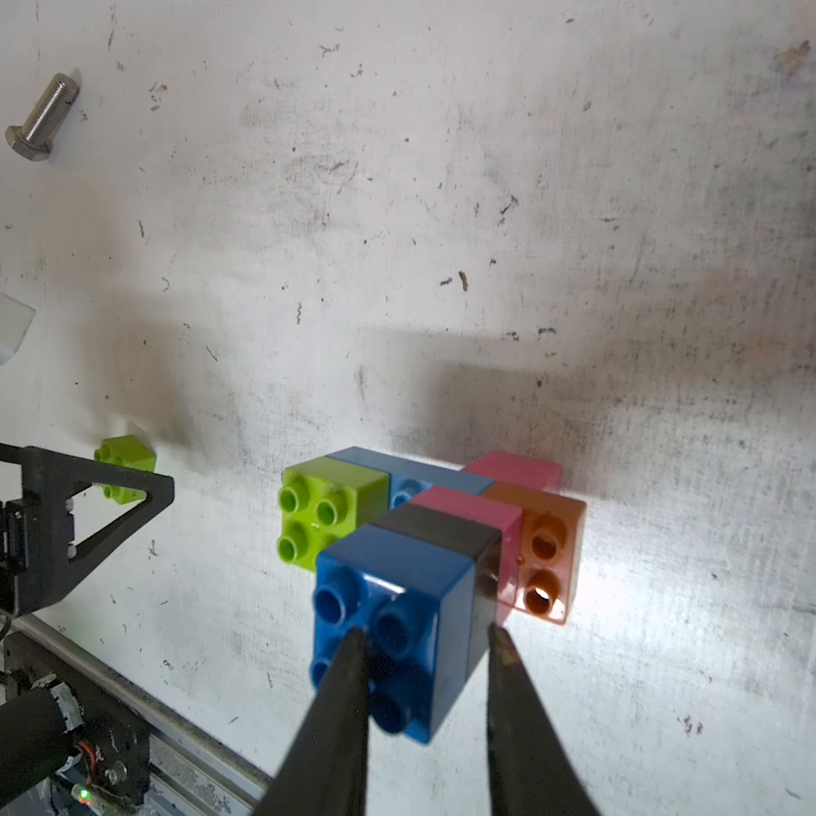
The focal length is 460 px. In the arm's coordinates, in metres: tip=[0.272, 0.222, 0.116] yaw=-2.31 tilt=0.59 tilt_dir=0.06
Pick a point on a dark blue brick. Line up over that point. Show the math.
Dark blue brick: at (402, 580)
Going straight down, the gripper lands at: (432, 659)
Gap right in the picture ≈ -0.006 m
Gap up in the picture ≈ 0.015 m
Picture right, in the arm's axes = (cos(yaw), sin(yaw)) = (cos(-2.31), sin(-2.31)) = (-0.674, -0.739)
Picture up, in the arm's axes = (-sin(yaw), cos(yaw)) = (0.739, -0.674)
Move = gap right * picture right + gap up * picture up = -0.006 * (-0.674, -0.739) + 0.015 * (0.739, -0.674) = (0.015, -0.006) m
New position = tip + move = (0.272, 0.222) + (0.015, -0.006) = (0.287, 0.216) m
Distance to move = sqrt(0.015^2 + (-0.006)^2) = 0.016 m
Lined up already (within 0.02 m)? 0.016 < 0.02, so yes
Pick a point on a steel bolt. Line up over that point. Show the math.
Steel bolt: at (43, 116)
Going straight down, the gripper lands at: (432, 659)
Gap right in the picture ≈ -0.359 m
Gap up in the picture ≈ 0.221 m
Picture right, in the arm's axes = (cos(yaw), sin(yaw)) = (cos(-2.31), sin(-2.31)) = (-0.674, -0.739)
Picture up, in the arm's axes = (-sin(yaw), cos(yaw)) = (0.739, -0.674)
Move = gap right * picture right + gap up * picture up = -0.359 * (-0.674, -0.739) + 0.221 * (0.739, -0.674) = (0.405, 0.116) m
New position = tip + move = (0.272, 0.222) + (0.405, 0.116) = (0.677, 0.338) m
Distance to move = sqrt(0.405^2 + 0.116^2) = 0.421 m
Lined up already (within 0.02 m)? 0.421 >= 0.02, so no
